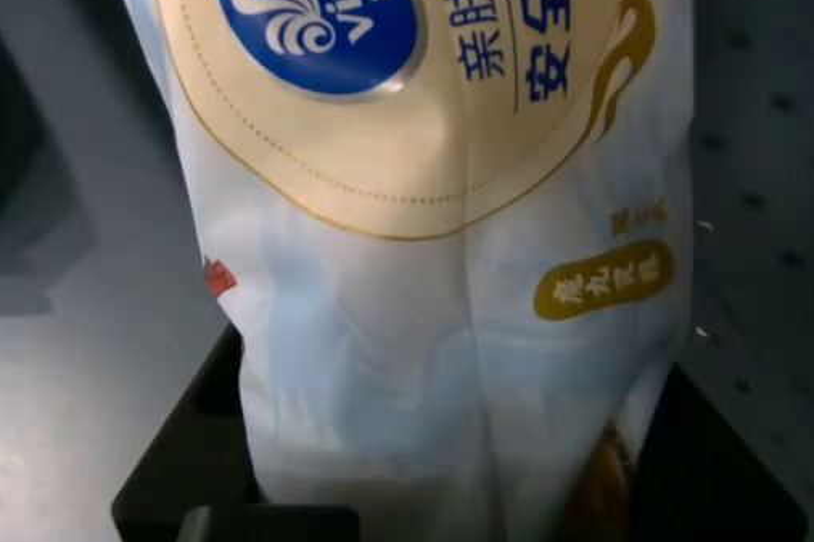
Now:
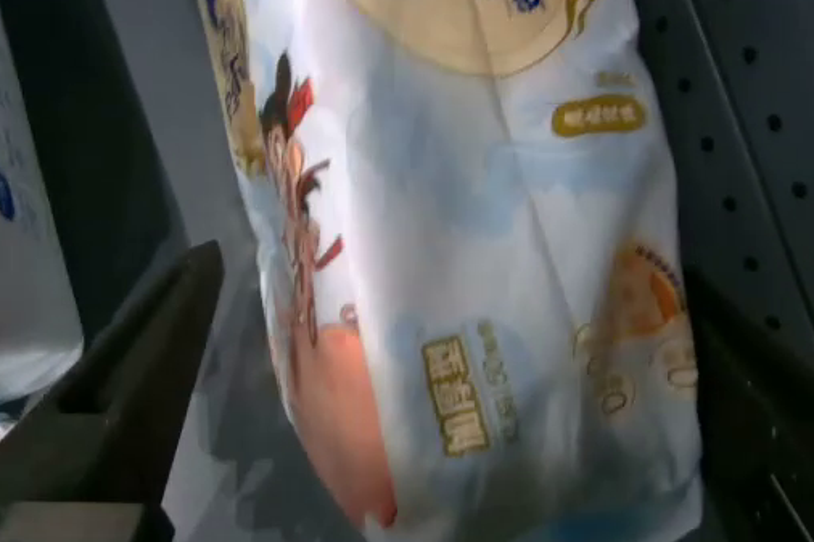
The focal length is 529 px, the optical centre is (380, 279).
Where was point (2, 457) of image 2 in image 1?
on the gripper
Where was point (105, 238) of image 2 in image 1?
[3, 140]
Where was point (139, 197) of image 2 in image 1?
[25, 106]
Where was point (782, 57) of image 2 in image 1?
out of view
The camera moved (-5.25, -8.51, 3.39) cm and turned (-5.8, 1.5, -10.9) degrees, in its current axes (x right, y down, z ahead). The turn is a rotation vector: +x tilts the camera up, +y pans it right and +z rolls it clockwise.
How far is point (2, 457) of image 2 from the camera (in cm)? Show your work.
Same point in image 1: it moves with the camera, so can't triangulate
Depth ≈ 7.1 cm
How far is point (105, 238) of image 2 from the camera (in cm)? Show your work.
Same point in image 1: (3, 140)
Lens distortion: small
With the camera's turn undone = (3, 140) rotated by (5.8, -1.5, 10.9) degrees = (7, 2)
Shift in y = 2 − 238 = -236 px
Pixels from centre = 2 − 279 = -277 px
Depth = (focal length × move down − pixels from centre × move ahead) / shift = (529 × (-8.51) − (-277) × 3.39) / (-236) = (-4501.79 − (-939.03)) / (-236) = -3562.76 / (-236) = 15.1 cm
